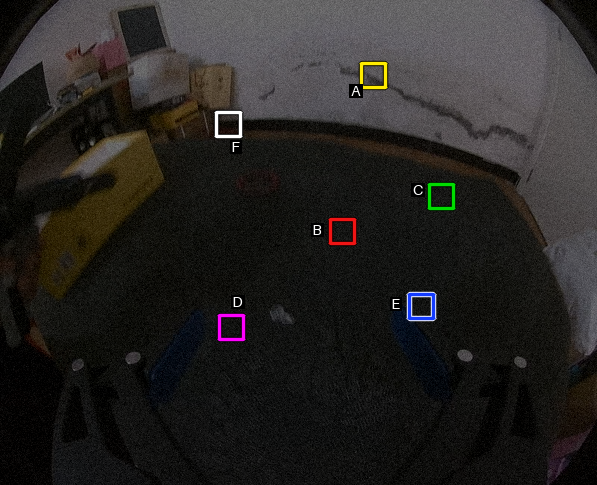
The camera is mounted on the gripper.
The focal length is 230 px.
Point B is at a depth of 264 millimetres.
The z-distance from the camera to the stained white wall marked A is 1065 millimetres.
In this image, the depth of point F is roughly 1607 millimetres.
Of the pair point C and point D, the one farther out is point C.
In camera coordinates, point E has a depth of 196 millimetres.
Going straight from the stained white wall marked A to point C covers 1246 millimetres.
